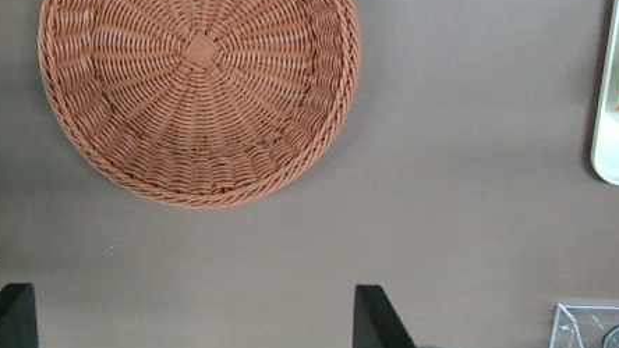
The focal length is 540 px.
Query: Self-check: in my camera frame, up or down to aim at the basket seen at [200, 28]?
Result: up
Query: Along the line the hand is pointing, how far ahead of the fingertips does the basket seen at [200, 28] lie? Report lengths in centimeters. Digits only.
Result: 37.6
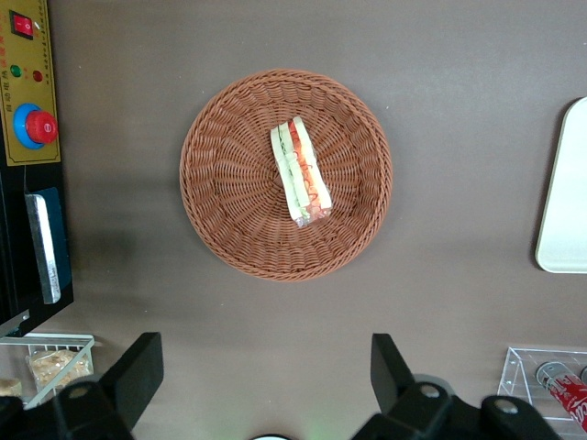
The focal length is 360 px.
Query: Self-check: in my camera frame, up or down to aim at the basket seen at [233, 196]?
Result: up
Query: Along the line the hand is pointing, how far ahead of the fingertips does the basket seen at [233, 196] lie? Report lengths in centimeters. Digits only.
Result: 38.8
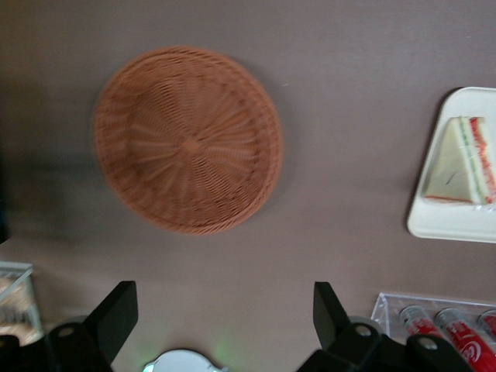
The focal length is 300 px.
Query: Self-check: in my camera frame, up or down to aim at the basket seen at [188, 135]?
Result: up
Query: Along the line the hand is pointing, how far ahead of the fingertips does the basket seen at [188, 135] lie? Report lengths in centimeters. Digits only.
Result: 34.9
